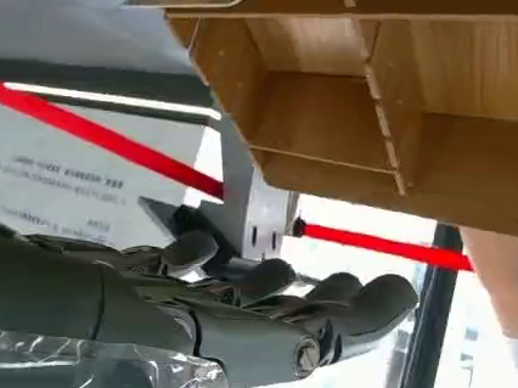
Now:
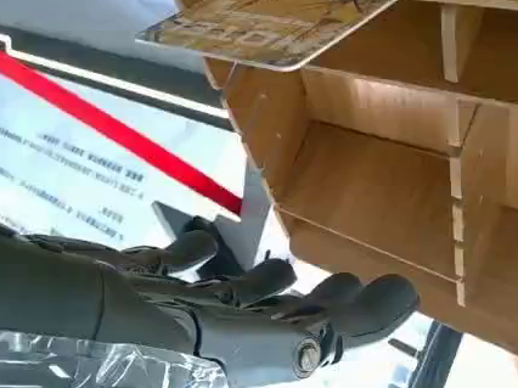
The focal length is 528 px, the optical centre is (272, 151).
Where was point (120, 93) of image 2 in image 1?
[93, 104]
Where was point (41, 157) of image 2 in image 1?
[17, 180]
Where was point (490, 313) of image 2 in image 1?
[428, 194]
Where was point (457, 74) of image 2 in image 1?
[354, 0]
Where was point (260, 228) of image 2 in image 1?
[244, 204]
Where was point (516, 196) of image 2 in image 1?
[432, 102]
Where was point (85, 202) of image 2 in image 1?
[69, 217]
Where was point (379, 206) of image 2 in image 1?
[329, 128]
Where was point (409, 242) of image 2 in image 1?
[355, 151]
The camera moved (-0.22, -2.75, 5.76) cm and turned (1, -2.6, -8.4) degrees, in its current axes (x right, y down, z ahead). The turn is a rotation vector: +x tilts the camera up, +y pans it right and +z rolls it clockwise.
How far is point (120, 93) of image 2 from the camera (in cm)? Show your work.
Same point in image 1: (93, 104)
Lens distortion: small
Without the rotation = (93, 104) rotated by (-1, 2.6, 8.4) degrees = (127, 90)
Disparity in x = 127 - 120 = 7 px, too small to triangulate
Depth: about 379.5 cm
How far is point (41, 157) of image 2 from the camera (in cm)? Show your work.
Same point in image 1: (17, 180)
Lens distortion: small
Without the rotation = (17, 180) rotated by (-1, 2.6, 8.4) degrees = (44, 153)
Disparity in y = 153 - 157 = -4 px, too small to triangulate
Depth: about 386.2 cm
